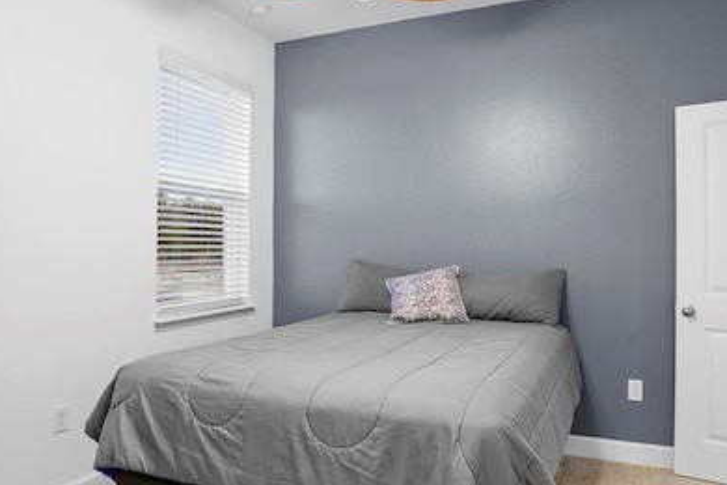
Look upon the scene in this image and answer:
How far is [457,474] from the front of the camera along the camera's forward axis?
142 cm

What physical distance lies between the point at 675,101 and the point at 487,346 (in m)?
1.90

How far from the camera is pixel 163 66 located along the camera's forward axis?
10.4ft

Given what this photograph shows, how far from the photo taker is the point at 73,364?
2.60 metres

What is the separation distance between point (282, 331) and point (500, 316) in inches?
49.6

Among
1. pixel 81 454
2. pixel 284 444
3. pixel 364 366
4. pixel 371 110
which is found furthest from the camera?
pixel 371 110

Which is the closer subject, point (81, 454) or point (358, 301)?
point (81, 454)

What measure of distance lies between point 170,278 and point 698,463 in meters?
3.07

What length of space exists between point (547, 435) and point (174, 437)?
4.12ft

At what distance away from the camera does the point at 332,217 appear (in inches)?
159

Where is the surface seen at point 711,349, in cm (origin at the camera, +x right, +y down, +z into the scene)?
(182, 56, 298)

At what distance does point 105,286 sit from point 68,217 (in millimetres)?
397

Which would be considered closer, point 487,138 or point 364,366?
point 364,366

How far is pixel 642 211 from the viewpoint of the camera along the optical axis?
10.7 feet

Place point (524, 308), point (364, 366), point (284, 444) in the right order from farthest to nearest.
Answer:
point (524, 308) → point (364, 366) → point (284, 444)

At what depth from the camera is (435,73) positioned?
12.3 ft

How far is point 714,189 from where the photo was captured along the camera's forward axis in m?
2.98

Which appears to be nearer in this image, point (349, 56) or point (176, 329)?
point (176, 329)

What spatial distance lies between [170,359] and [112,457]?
0.38 metres

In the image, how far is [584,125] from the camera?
3388mm

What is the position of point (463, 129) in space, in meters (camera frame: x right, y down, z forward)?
(0.64, -0.73, 3.69)

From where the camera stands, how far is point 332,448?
63.3 inches

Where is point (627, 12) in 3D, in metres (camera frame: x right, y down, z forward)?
(1.51, -1.32, 3.32)
